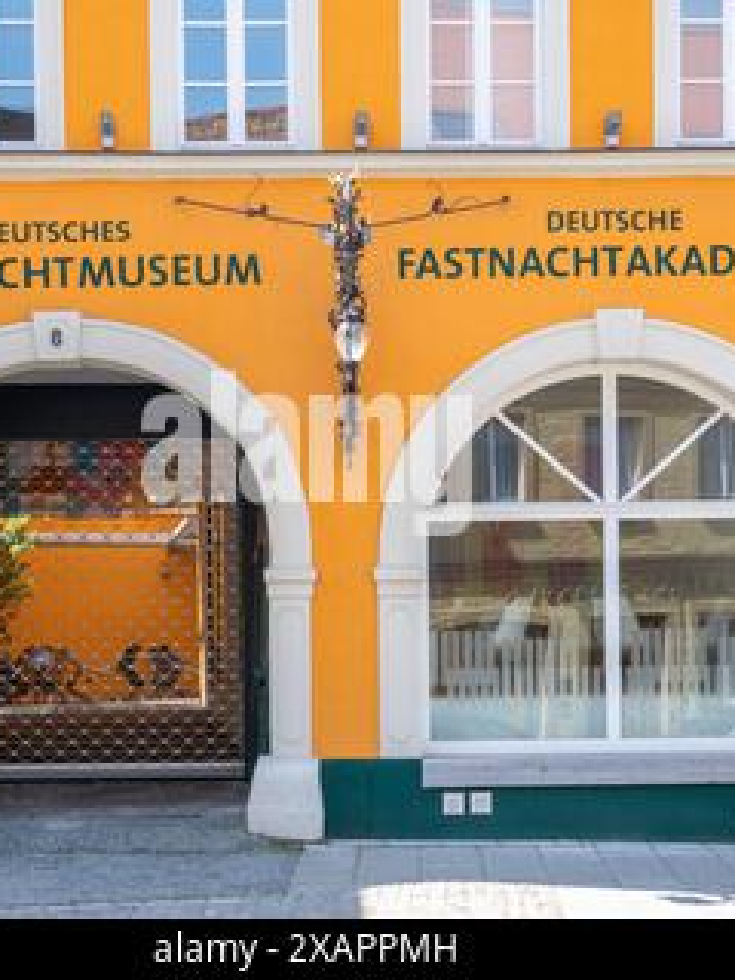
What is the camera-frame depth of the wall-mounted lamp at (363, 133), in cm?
992.2
